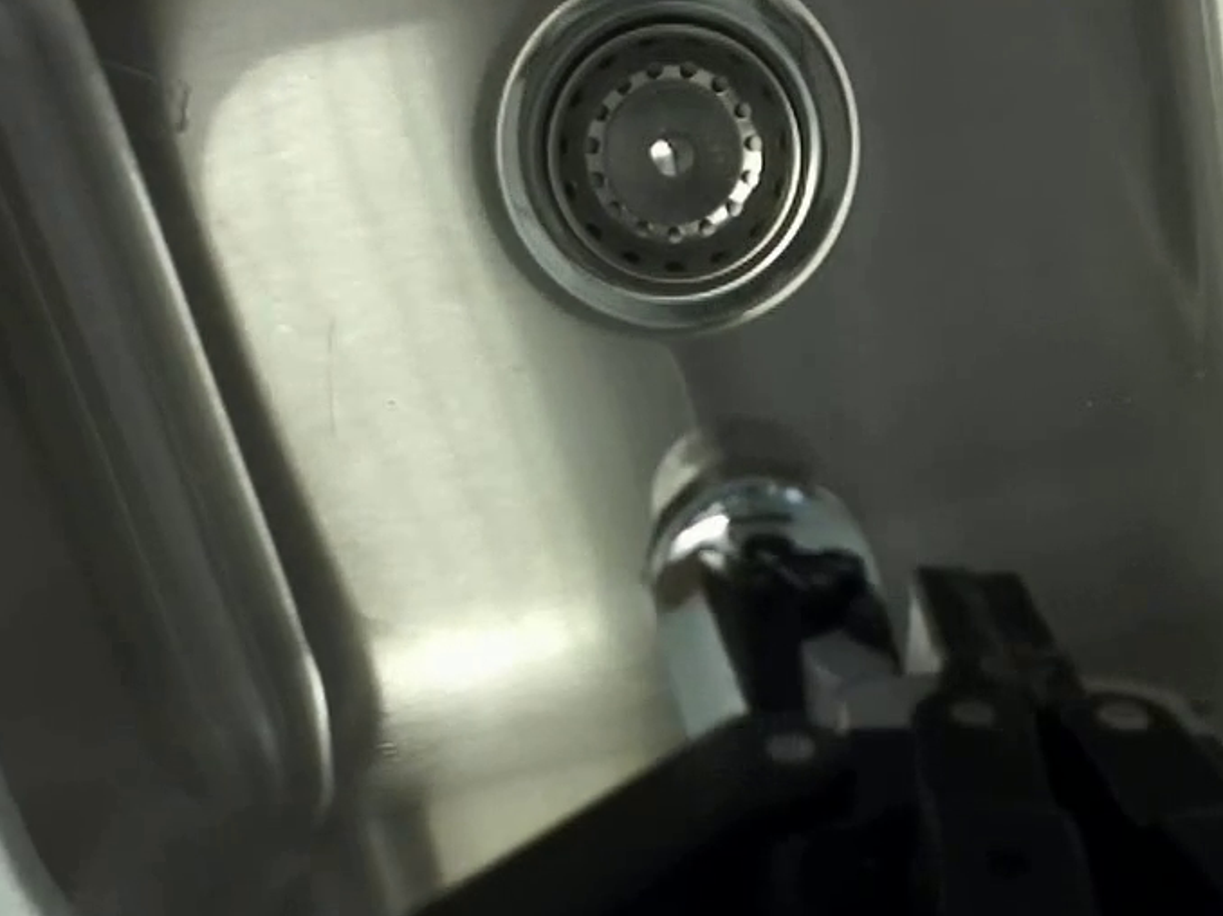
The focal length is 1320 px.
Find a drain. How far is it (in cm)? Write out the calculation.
Pixel: (679, 119)
Endpoints: (495, 142), (855, 142)
Size in the image = 855 - 495 = 360 px
Actual size ≈ 11.7 cm
Depth = focal length * actual size / size in the image = 1320 * 11.7 / 360 = 42.9 cm
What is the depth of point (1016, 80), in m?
0.422
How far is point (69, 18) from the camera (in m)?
0.387
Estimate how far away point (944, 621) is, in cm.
15.2
